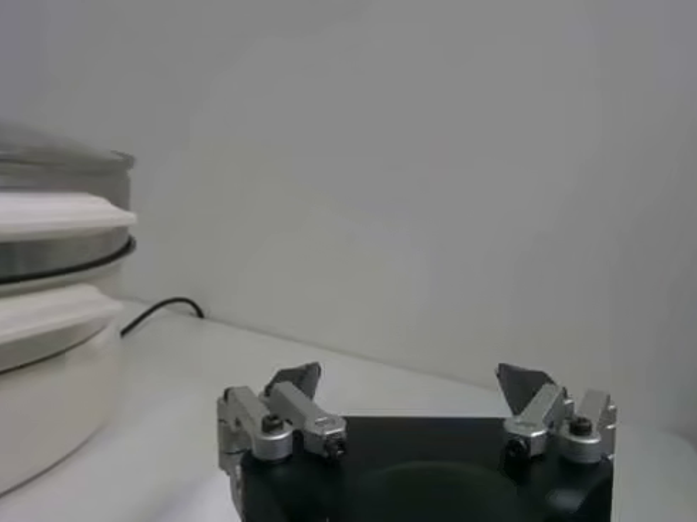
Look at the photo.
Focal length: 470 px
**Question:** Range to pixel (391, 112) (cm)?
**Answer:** 53.5 centimeters

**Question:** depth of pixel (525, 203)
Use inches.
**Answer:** 19.5 inches

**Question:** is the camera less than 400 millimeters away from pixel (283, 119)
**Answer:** no

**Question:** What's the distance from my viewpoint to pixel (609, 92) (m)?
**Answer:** 0.449 meters

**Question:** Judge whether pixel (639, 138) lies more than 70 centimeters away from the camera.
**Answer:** no

